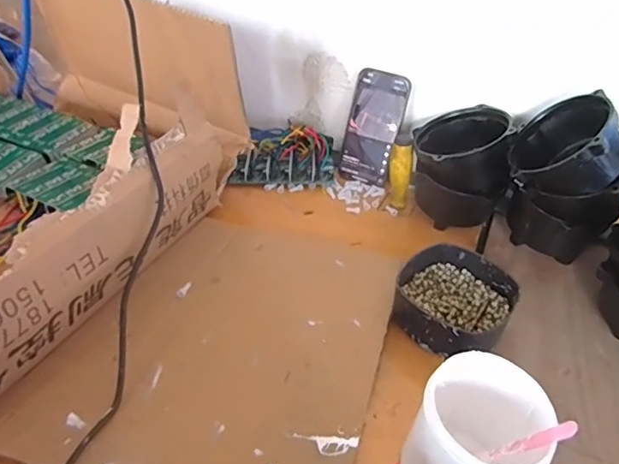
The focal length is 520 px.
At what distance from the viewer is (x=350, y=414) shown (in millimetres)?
474

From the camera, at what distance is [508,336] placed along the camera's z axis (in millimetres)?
560

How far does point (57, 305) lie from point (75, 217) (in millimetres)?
79

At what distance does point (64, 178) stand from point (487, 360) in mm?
506

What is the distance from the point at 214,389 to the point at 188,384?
25 mm

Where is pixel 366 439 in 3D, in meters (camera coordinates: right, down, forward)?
(0.052, 0.185, 0.472)

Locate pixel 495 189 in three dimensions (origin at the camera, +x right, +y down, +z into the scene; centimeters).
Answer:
(24.6, -5.6, 67.0)

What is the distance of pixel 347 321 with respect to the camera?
55.6 centimetres

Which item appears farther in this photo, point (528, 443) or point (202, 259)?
point (202, 259)

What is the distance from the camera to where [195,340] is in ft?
1.759

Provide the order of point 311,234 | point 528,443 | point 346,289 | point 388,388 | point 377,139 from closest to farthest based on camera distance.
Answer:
point 528,443 → point 388,388 → point 346,289 → point 311,234 → point 377,139

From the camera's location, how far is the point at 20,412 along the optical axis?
0.474 meters

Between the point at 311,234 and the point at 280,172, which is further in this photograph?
the point at 280,172

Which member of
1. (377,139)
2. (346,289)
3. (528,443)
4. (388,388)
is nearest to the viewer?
(528,443)

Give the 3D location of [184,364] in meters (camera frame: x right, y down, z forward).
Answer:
(-0.118, 0.126, 0.515)

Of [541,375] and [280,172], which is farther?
[280,172]

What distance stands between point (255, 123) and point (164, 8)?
0.303m

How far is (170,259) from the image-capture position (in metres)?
0.626

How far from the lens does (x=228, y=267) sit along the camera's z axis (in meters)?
0.620

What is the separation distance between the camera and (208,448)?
1.473 feet

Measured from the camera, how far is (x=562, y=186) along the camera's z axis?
0.571 metres

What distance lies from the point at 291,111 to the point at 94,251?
1.450 feet

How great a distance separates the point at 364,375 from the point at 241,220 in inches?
11.34
